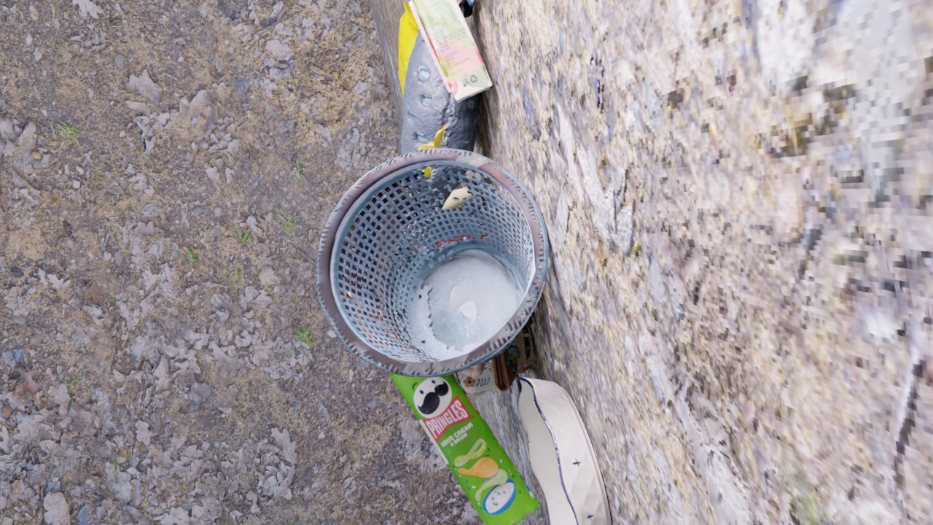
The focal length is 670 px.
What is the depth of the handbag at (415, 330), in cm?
95.1
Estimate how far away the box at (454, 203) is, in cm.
99.4
